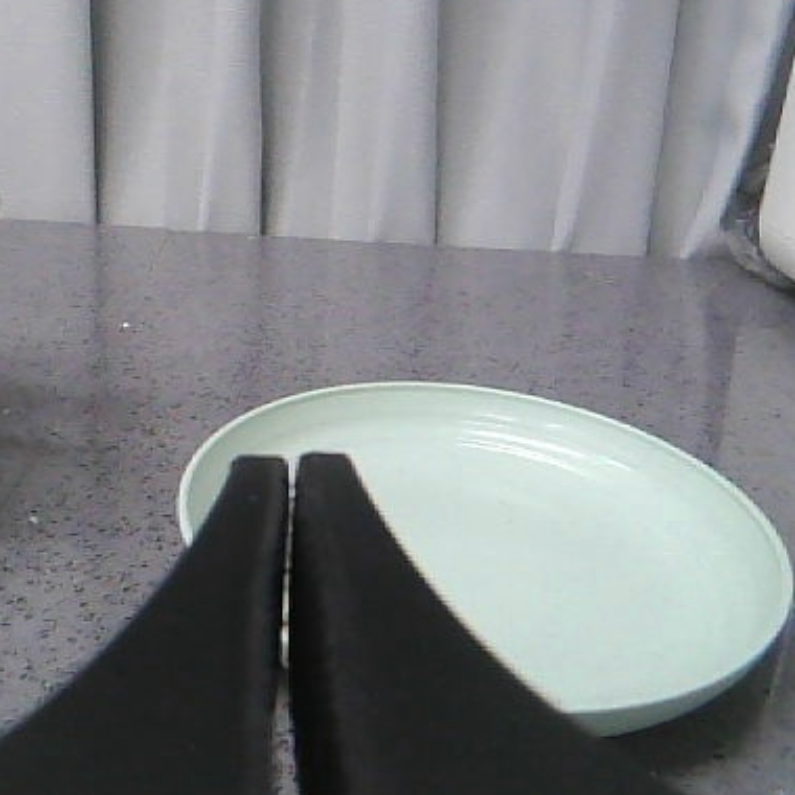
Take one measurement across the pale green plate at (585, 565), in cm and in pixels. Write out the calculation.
Real size ≈ 19.7 cm
Edges: (258, 410), (762, 650)
Size in pixels = √((762 - 258)² + (650 - 410)²) = 558 px
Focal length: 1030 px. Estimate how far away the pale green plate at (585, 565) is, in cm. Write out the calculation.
Distance from the camera = focal length · real size / size in pixels = 1030 · 19.7 / 558 = 36.4 cm
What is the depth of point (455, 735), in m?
0.07
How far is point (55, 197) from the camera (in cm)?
76.5
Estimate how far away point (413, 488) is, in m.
0.40
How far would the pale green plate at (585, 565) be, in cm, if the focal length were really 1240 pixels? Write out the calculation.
Distance from the camera = focal length · real size / size in pixels = 1240 · 19.7 / 558 = 43.8 cm
